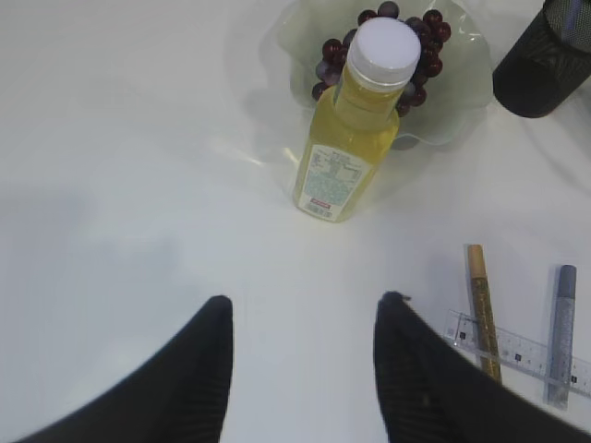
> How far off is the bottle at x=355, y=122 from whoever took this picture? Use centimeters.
30.1 centimeters
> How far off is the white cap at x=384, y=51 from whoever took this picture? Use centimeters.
25.9 centimeters
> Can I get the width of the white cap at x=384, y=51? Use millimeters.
39 millimeters
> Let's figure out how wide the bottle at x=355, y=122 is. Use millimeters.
59 millimeters
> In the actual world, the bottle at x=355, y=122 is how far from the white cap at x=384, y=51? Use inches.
2.1 inches
